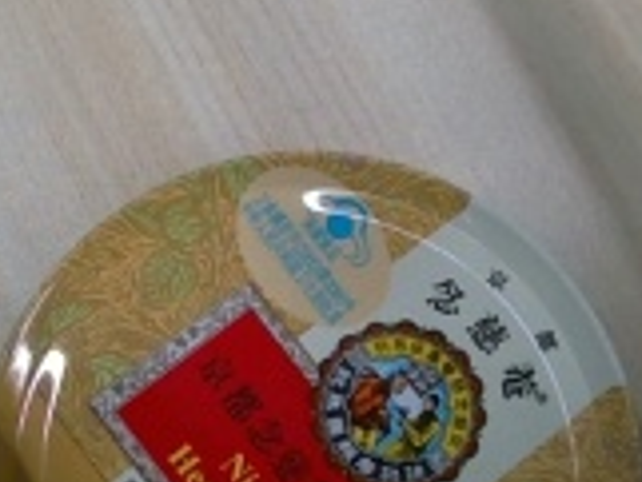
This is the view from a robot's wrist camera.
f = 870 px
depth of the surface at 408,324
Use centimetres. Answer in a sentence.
The z-distance from the camera to the surface at 408,324 is 9.3 centimetres.
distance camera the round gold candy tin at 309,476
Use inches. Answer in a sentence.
In this image, the depth of the round gold candy tin at 309,476 is roughly 3.5 inches.
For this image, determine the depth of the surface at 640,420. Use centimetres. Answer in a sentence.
From the lens, the surface at 640,420 is about 11.7 centimetres away.
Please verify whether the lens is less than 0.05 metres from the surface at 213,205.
no
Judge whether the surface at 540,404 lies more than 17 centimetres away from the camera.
no
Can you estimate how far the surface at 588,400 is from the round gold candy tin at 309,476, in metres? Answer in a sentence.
The estimated distance from the surface at 588,400 to the round gold candy tin at 309,476 is 0.031 metres.
